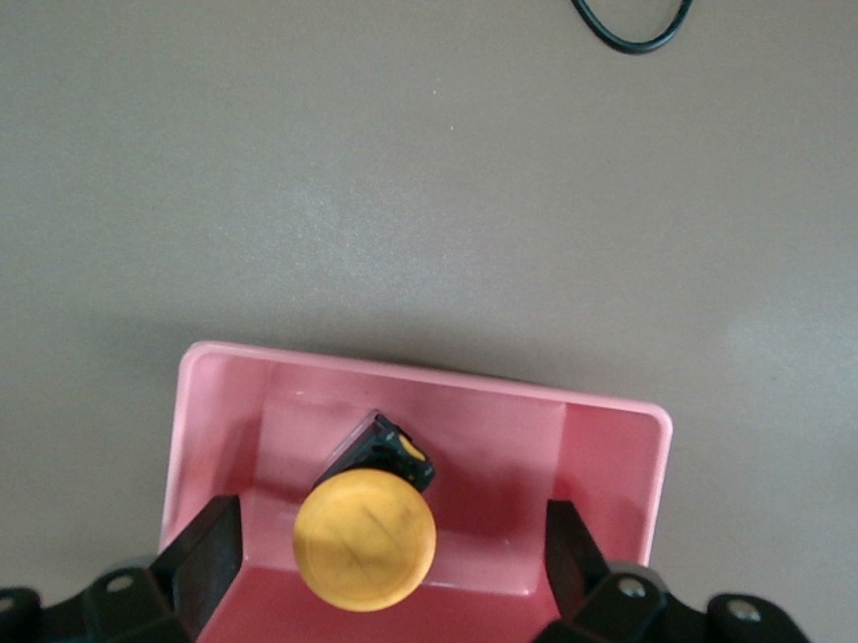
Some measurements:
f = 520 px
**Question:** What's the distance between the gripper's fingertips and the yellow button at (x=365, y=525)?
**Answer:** 26 millimetres.

